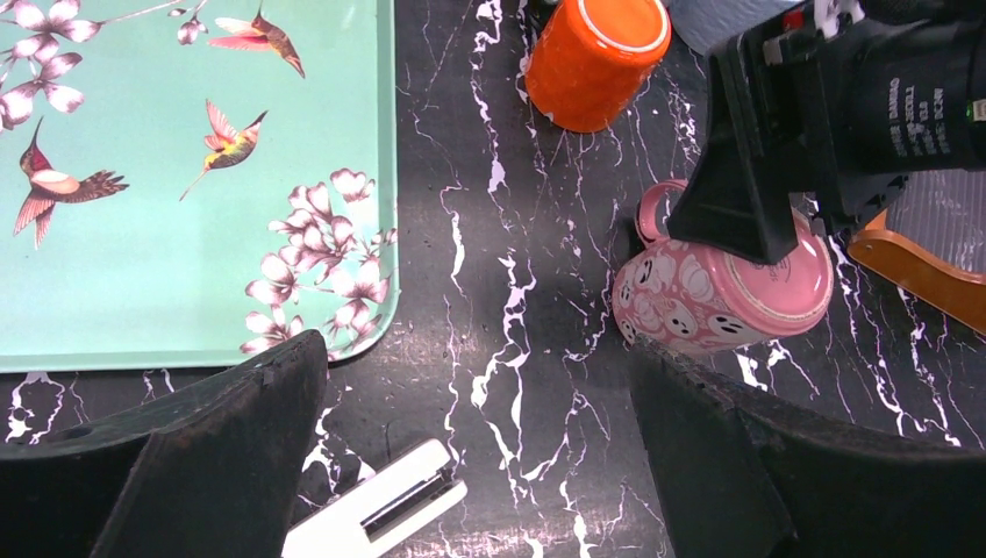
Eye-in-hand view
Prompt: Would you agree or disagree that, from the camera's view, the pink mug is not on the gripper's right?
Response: disagree

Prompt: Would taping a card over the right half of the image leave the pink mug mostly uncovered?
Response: no

